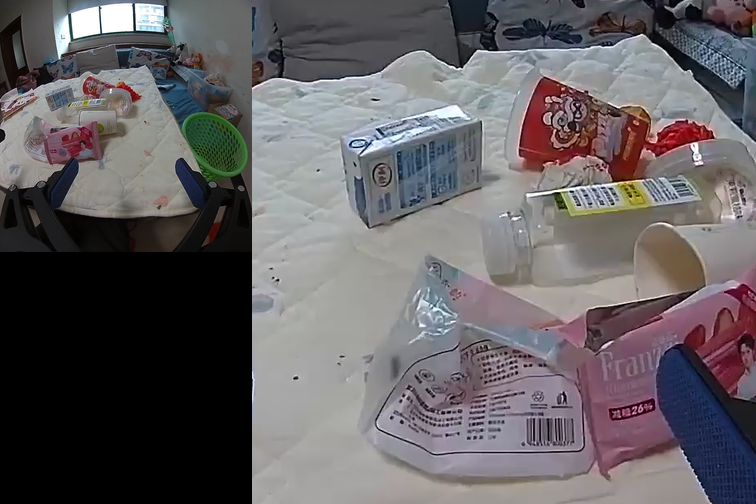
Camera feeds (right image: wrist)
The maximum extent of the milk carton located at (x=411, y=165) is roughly 113mm.
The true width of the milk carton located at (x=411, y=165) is 73mm.
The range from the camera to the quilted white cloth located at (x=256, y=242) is 383mm.
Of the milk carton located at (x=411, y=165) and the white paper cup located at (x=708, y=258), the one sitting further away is the milk carton.
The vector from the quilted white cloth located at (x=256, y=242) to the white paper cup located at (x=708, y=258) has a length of 327mm.
